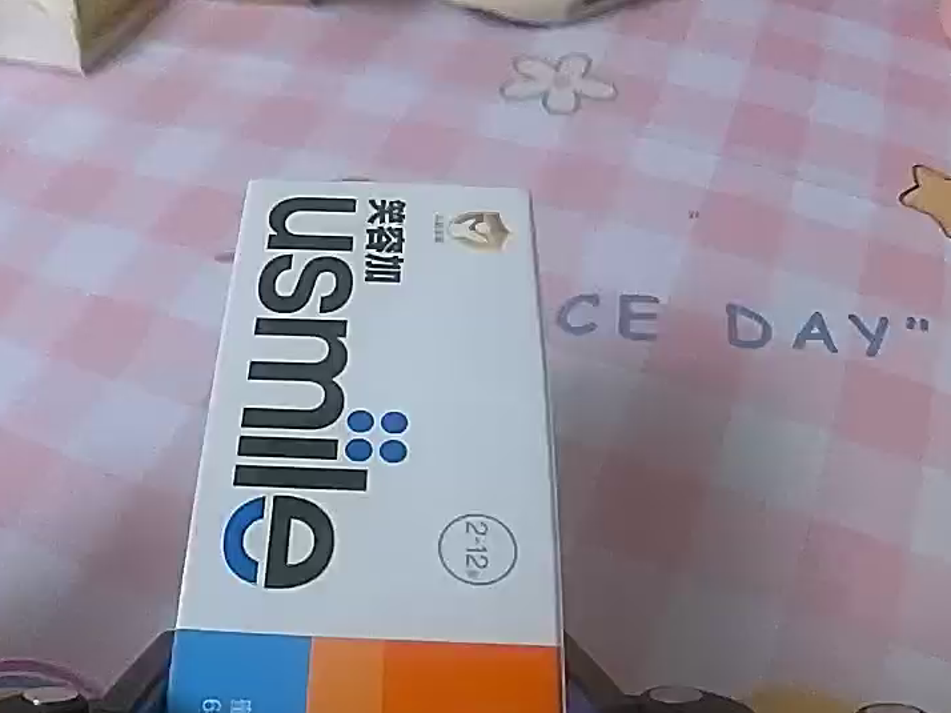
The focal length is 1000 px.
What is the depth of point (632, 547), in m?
0.22
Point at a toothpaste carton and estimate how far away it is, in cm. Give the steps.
Position in the image: (364, 673)
Edge pixels: (185, 566), (557, 566)
Apparent size = 557 − 185 = 372 px
Actual size ≈ 4.7 cm
Depth = focal length × actual size / apparent size = 1000 × 4.7 / 372 = 12.6 cm
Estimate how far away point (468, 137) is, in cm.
32.1
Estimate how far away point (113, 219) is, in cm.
31.9
